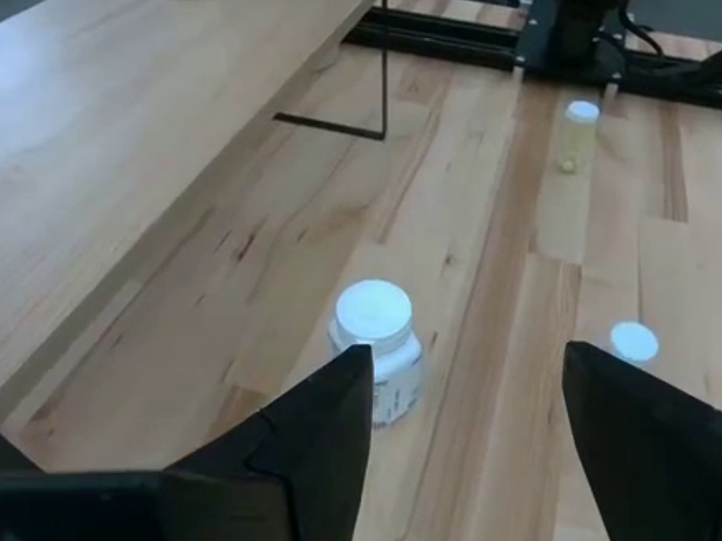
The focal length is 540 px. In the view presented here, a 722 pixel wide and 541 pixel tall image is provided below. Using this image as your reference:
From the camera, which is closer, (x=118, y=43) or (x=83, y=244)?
(x=83, y=244)

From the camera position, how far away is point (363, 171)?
0.493 meters

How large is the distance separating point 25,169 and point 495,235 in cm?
31.3

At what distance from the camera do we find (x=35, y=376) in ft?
0.624

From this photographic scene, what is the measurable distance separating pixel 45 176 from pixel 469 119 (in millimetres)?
404

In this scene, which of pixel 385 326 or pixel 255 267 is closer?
pixel 385 326

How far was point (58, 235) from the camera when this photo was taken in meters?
0.226

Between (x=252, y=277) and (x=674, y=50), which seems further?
(x=674, y=50)

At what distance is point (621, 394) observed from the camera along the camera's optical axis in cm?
7.7

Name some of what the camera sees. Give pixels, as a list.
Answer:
- white-capped bottle [378, 351]

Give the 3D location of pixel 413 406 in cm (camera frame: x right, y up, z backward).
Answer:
(3.3, -8.4, -33.0)

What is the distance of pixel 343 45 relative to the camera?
662 millimetres

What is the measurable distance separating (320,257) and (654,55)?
487 millimetres

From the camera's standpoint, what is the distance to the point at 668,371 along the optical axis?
337mm

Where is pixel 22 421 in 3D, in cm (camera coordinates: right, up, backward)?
(-19.6, -8.8, -33.3)

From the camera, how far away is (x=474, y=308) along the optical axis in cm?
38.0

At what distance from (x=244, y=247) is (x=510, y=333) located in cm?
21.3

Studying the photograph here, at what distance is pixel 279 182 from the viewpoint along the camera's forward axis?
48.3 cm
